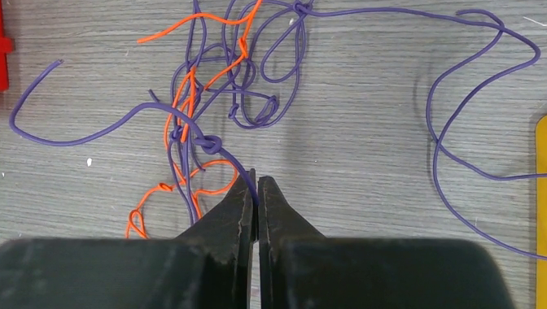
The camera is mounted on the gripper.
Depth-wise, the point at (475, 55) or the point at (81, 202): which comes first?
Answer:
point at (475, 55)
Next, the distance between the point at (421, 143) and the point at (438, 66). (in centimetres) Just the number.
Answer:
4.5
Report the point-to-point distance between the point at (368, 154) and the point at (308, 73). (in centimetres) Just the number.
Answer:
6.1
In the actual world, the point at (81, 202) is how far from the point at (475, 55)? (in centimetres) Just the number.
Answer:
27.8
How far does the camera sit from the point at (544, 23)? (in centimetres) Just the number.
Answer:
18.7
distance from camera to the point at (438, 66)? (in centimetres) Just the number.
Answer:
19.9
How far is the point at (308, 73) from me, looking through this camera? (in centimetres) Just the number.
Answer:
21.3
